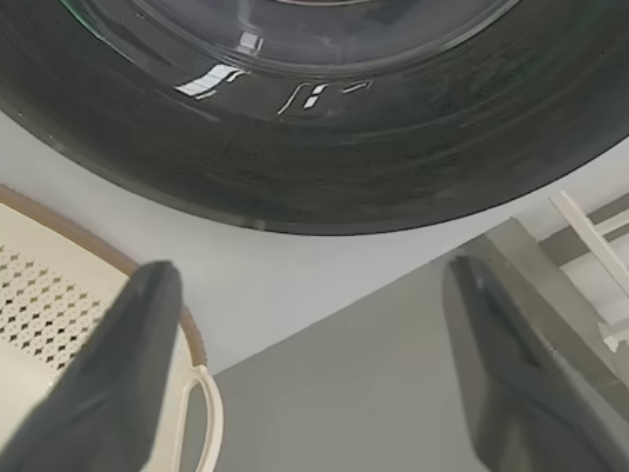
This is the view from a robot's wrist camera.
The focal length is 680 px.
Question: Distance of pixel column 206, row 410 from the lens?
1. 24.4 cm
2. 51.5 cm
Answer: 2

Question: How far are pixel column 613, row 291 and pixel column 206, row 410 from each other?
1. 125.8 cm
2. 68.2 cm
Answer: 1

Question: From the camera's viewpoint, is pixel column 613, row 291 closer in than pixel column 600, row 61?
1. Yes
2. No
Answer: 2

Question: Estimate depth: pixel column 349, row 427.
1. 87.7 cm
2. 43.5 cm
Answer: 1

Question: Need to know the nearer one: pixel column 429, row 305 or pixel column 144, row 36.
1. pixel column 144, row 36
2. pixel column 429, row 305
Answer: 1

